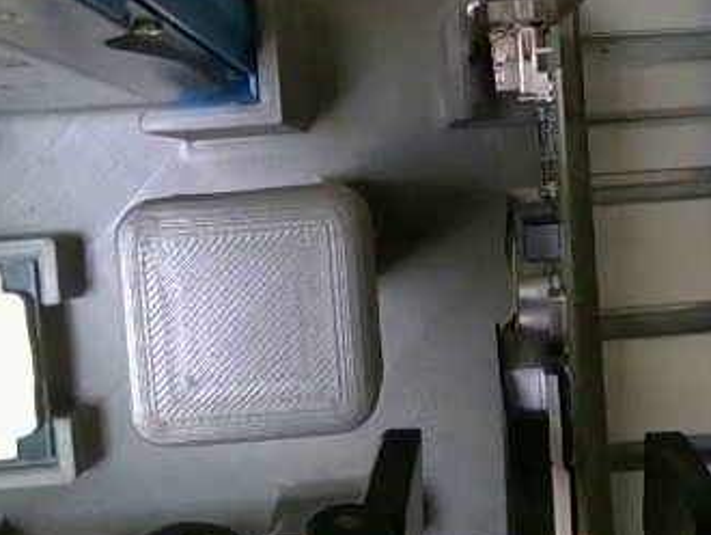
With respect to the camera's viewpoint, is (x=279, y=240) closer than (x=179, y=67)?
Yes

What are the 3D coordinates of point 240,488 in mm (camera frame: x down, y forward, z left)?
(61, 247, 31)

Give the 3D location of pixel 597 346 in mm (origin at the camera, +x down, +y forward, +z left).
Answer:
(22, 236, -69)

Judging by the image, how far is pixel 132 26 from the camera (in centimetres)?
14.8

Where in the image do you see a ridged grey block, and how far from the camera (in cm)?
[244,311], 9.8 cm

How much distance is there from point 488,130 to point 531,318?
83 millimetres

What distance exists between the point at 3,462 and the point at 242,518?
0.209ft

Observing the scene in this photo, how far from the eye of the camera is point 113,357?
0.245 metres

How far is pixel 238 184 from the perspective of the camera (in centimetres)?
23.9

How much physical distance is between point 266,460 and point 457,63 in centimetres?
12.3

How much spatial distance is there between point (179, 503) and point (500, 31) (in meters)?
0.161

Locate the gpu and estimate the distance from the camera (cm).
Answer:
[552,316], 15.9 cm

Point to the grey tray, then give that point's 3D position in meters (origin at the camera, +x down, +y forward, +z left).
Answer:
[399, 100], at (-0.046, 0.234, -0.012)

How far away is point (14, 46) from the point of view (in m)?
0.149

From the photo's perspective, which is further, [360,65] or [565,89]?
[360,65]

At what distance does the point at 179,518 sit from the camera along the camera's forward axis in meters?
0.248

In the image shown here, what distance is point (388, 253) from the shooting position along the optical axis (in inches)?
9.37

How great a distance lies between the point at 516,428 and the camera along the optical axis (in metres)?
0.164

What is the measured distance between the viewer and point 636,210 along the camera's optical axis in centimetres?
23.6

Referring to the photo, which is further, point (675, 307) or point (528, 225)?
point (675, 307)
